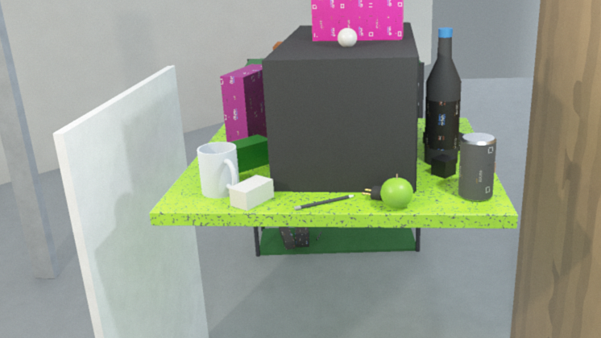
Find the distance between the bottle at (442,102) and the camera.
124.2 cm
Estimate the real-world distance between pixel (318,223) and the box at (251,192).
14.3 cm
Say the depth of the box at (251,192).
112.8 cm
